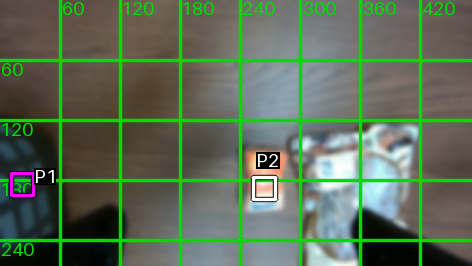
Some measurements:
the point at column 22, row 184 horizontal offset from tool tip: Left 204 millimeters.
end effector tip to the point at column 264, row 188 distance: 188 millimeters.
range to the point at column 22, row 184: 226 millimeters.
